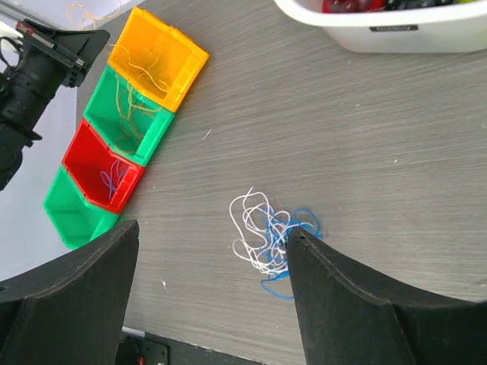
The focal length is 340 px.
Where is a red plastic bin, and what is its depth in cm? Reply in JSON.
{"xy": [94, 166], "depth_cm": 76.6}
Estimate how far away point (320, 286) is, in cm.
10.2
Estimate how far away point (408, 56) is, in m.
0.419
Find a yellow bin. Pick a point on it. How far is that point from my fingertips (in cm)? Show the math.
Where the fingertips would meet: at (210, 232), depth ≈ 14.9 cm
Yellow bin: at (151, 48), depth ≈ 69.2 cm
Forward = object depth - fingertip depth = 69.2 - 14.9 = 54.3 cm
Right of the fingertips ≈ -13.2 cm
Down from the fingertips ≈ -31.5 cm
Distance = sqrt(forward^2 + right^2 + down^2) = sqrt(54.3^2 + (-13.2)^2 + (-31.5)^2) = 64.1 cm
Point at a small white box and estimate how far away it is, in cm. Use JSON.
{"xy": [452, 28], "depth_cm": 31.8}
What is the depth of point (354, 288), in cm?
8.1
